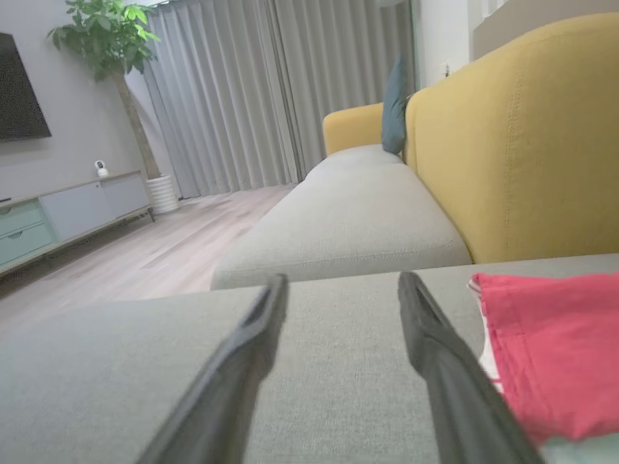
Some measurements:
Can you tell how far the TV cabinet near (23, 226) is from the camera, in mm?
Roughly 2053 mm
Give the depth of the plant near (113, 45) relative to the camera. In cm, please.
Roughly 301.2 cm
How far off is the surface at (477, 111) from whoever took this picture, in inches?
Roughly 21.5 in
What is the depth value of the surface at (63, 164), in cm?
Roughly 269.7 cm
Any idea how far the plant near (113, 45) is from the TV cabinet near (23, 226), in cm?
Roughly 187.0 cm
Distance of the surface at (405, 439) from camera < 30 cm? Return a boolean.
True
